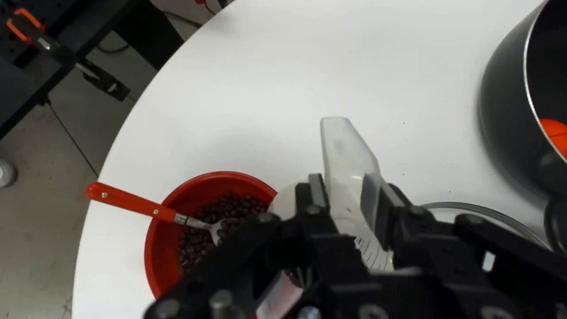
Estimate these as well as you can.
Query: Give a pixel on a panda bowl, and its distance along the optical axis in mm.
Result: I can't see the panda bowl here.
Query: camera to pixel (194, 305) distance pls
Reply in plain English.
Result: That's 81 millimeters.
